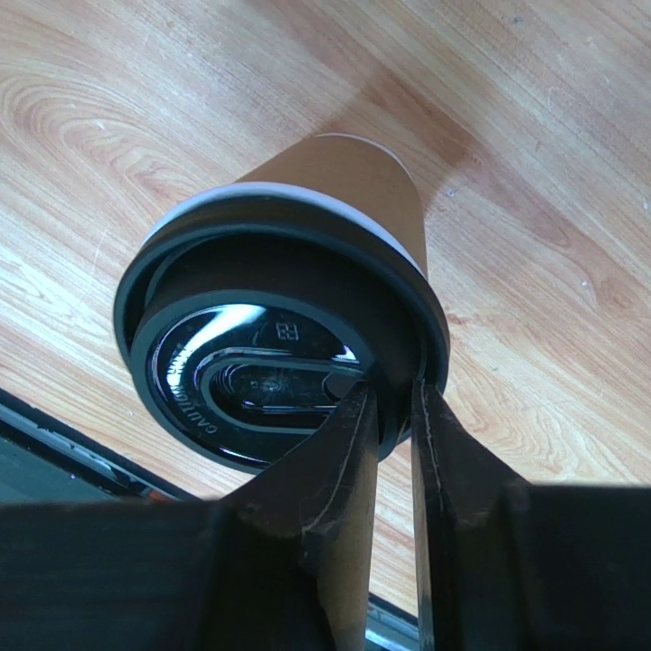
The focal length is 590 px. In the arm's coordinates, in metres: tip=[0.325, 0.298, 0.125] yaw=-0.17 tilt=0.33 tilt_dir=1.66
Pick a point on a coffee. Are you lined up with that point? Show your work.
Coffee: at (258, 372)
Going straight down, the gripper lands at: (416, 224)
Gap right in the picture ≈ -0.033 m
Gap up in the picture ≈ 0.005 m (measured parallel to the ground, though from here the point appears below the landing spot)
Picture right, in the arm's axes = (cos(yaw), sin(yaw)) = (cos(-0.17), sin(-0.17)) = (0.986, -0.169)
Picture up, in the arm's axes = (-sin(yaw), cos(yaw)) = (0.169, 0.986)
Move = gap right × picture right + gap up × picture up = -0.033 × (0.986, -0.169) + 0.005 × (0.169, 0.986) = (-0.032, 0.011) m
Target = tip + move = (0.325, 0.298) + (-0.032, 0.011) = (0.293, 0.309) m
Length of the move = √((-0.032)² + 0.011²) = 0.034 m
Lined up (within 0.02 m)? 0.034 ≥ 0.02, so no
